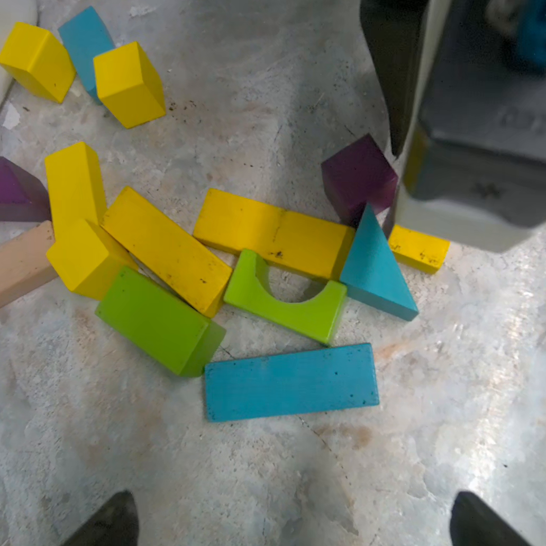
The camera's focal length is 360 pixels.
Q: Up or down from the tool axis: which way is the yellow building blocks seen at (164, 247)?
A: The gripper should go up.
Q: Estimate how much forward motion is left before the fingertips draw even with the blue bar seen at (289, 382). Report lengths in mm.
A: 85 mm or so.
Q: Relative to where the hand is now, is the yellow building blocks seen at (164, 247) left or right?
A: Should be left.
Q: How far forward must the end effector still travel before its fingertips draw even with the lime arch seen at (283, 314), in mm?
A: About 93 mm along the axis.
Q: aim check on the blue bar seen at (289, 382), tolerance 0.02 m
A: no
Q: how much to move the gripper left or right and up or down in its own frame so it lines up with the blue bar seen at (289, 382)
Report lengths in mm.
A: You'd move 2 mm left and 30 mm down.
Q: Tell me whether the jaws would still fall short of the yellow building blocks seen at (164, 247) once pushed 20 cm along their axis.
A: no
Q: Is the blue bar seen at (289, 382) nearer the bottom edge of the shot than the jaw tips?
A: No.
